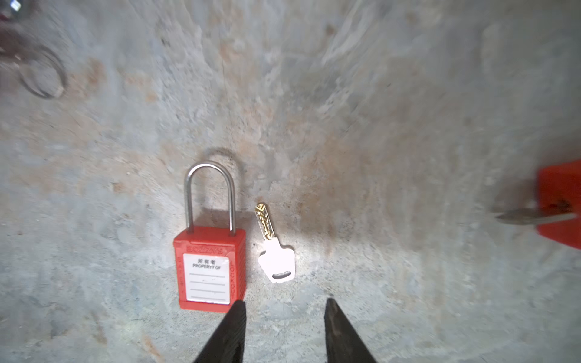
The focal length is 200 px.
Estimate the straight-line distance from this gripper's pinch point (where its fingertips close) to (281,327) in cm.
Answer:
6.9

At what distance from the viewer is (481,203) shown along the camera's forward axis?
0.12 meters

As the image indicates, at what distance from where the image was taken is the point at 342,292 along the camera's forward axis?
0.460ft

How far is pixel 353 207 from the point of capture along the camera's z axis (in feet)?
0.41

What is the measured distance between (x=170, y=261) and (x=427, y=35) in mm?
196

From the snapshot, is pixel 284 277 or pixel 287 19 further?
pixel 284 277

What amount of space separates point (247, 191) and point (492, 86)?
0.14 m

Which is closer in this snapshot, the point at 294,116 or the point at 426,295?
the point at 294,116

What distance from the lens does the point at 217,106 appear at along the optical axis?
117 millimetres

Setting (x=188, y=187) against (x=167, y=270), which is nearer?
(x=188, y=187)

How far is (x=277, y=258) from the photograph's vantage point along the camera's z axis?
13.7cm

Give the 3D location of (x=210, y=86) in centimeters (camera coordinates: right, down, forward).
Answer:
(-3.9, -5.7, 11.5)

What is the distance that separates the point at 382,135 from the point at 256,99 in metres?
0.07

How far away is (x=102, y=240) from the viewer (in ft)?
0.47

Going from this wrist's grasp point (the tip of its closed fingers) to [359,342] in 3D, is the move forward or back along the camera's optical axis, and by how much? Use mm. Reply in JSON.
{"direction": "back", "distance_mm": 27}

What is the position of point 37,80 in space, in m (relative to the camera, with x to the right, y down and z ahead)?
(-0.142, -0.064, 0.120)

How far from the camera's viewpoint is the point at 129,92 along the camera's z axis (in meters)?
0.12

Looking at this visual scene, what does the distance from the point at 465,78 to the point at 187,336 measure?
9.36 inches

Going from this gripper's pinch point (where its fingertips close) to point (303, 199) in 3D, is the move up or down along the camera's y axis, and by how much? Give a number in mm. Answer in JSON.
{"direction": "up", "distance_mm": 48}

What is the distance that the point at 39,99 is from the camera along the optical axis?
122mm

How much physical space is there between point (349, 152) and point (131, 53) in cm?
13.3

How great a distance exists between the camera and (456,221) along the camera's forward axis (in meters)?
0.12

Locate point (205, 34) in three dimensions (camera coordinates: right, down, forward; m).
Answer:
(-0.040, -0.081, 0.109)

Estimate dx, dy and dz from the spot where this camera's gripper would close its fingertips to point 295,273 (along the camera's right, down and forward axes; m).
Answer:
(0.012, 0.000, 0.045)

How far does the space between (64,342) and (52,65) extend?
0.650 feet
